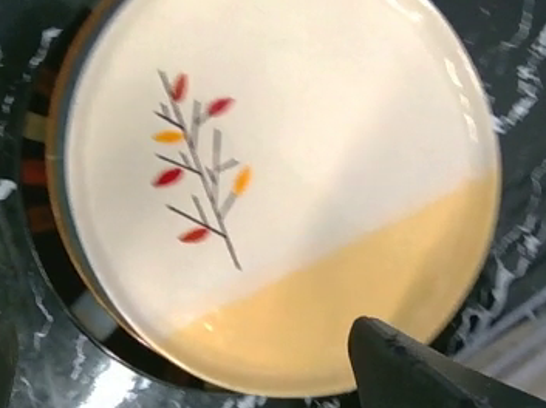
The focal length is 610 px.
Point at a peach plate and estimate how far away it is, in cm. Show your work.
Pixel: (279, 155)
Edges: (47, 165), (498, 165)
Size in pixels = 498 - 47 = 451 px
Physical size ~ 21.9 cm
Distance = focal length * physical size / size in pixels = 610 * 21.9 / 451 = 29.6 cm
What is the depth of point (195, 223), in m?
0.265
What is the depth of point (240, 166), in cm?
26.9
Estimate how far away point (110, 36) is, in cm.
25.0
